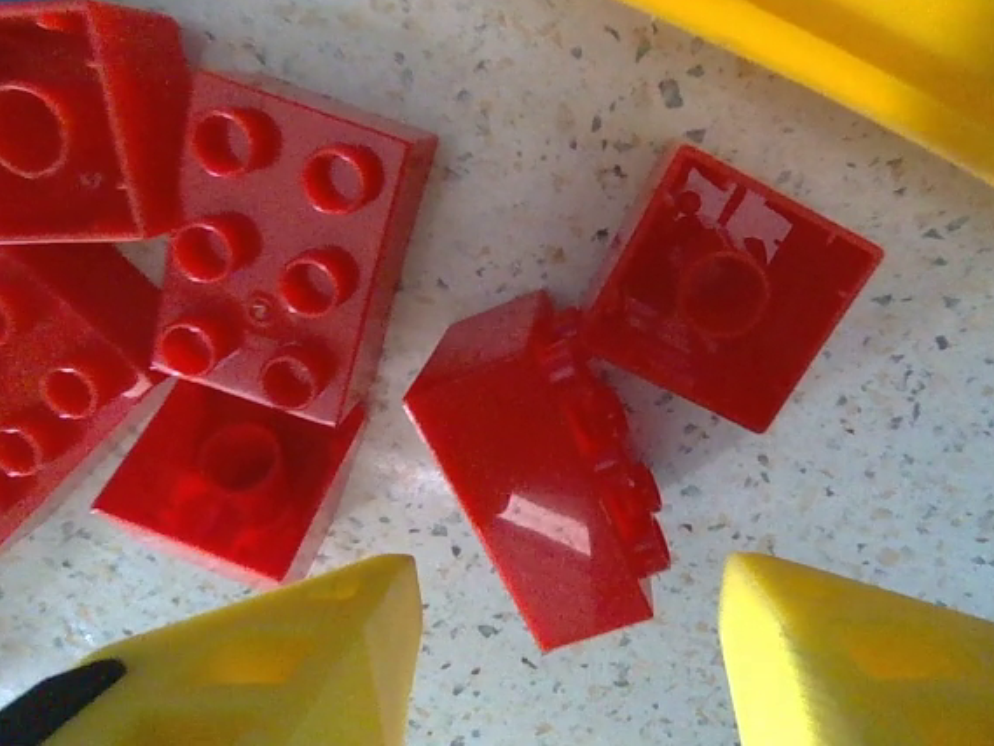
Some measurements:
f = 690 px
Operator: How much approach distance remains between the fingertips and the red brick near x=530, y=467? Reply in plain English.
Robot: The approach depth from the fingertips to the red brick near x=530, y=467 is about 1.1 cm.
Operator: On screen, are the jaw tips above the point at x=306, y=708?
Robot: Yes.
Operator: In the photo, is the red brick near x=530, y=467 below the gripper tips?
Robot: No.
